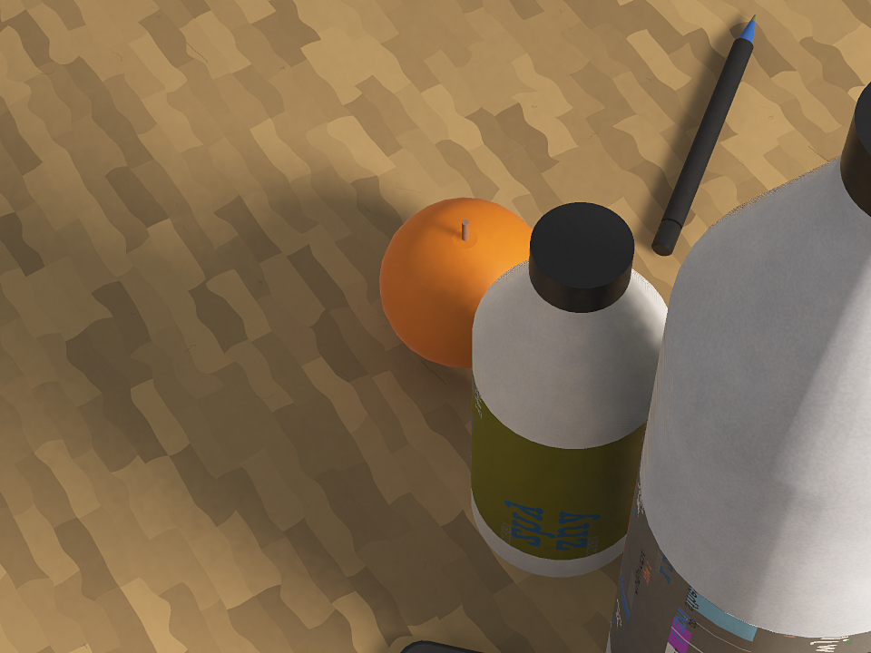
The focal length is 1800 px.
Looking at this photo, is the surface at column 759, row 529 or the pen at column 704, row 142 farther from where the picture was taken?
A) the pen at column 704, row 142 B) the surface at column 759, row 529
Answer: A)
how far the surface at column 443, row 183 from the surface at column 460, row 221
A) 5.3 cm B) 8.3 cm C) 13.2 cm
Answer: B)
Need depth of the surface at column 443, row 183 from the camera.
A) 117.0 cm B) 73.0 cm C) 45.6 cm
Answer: B)
